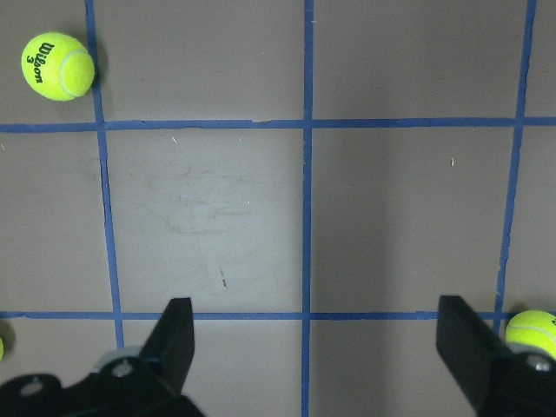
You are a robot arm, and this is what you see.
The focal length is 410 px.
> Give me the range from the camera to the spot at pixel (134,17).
~17.5 inches
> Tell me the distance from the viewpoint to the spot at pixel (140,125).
~18.4 inches
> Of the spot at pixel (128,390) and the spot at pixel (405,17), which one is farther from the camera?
the spot at pixel (405,17)
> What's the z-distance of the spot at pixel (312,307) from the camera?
~20.0 inches
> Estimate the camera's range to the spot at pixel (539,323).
~18.5 inches
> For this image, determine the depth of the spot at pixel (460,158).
~18.5 inches
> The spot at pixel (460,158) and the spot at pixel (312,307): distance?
~9.9 inches
